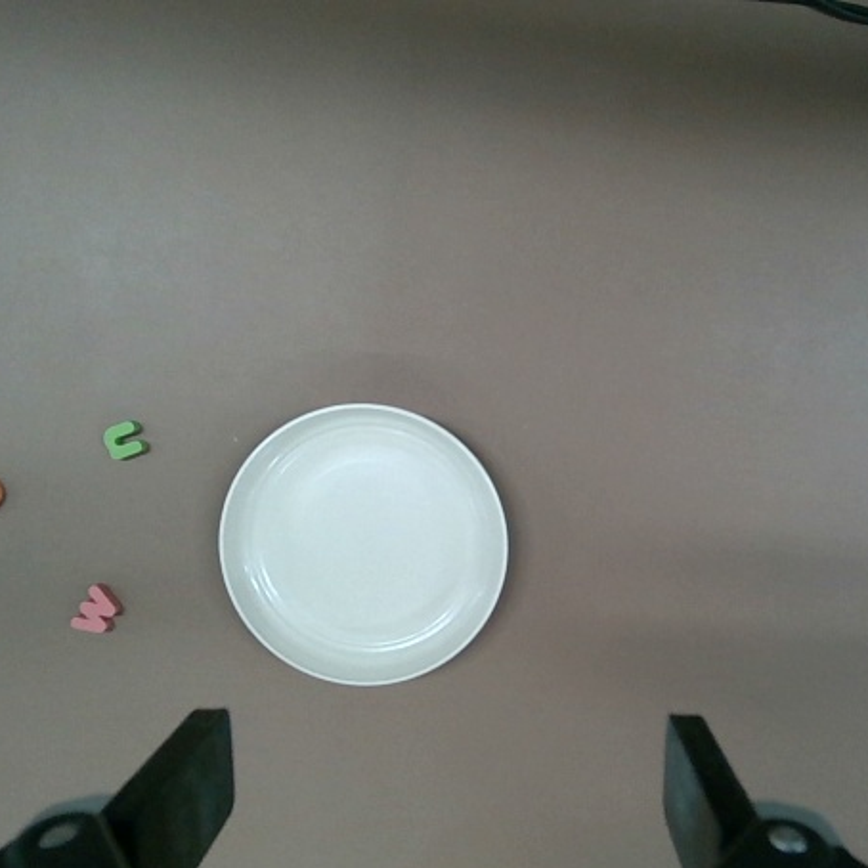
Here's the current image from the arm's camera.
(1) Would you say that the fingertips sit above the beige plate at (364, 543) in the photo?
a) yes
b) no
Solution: b
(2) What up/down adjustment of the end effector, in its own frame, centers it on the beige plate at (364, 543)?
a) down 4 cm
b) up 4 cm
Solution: a
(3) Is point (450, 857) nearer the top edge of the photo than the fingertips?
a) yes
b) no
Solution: b
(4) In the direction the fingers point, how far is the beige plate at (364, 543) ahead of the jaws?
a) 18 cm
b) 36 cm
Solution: b
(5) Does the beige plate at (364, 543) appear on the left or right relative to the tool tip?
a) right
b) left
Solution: b
